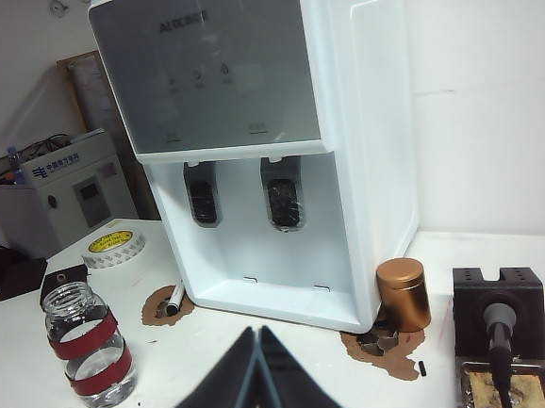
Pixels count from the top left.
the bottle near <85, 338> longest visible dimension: 13.5 cm
